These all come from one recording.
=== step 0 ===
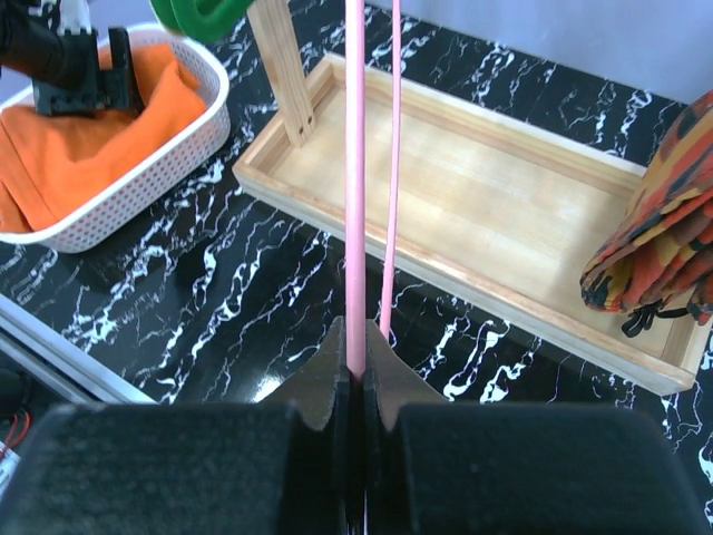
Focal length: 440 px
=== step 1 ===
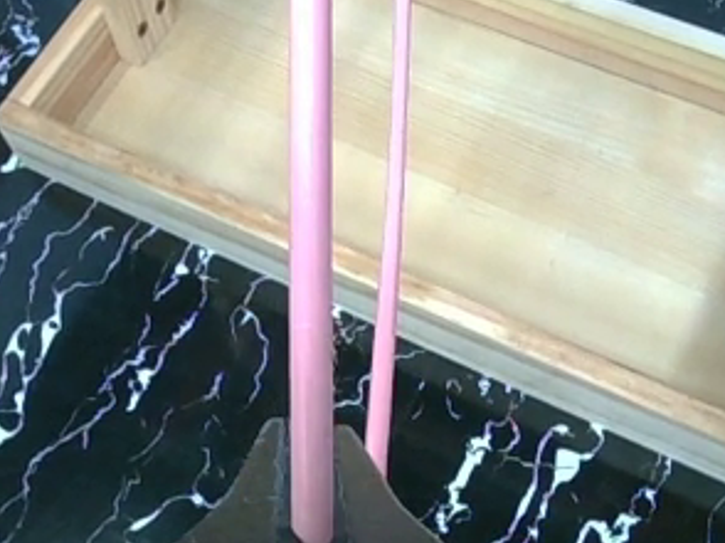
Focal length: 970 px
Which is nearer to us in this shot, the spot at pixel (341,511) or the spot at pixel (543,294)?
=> spot at pixel (341,511)
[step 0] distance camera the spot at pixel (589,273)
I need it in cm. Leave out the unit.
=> 37.7
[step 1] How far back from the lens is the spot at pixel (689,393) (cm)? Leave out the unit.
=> 52.7
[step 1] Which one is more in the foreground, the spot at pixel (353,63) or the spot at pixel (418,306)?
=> spot at pixel (418,306)
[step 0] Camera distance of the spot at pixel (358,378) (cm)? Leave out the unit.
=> 9.4
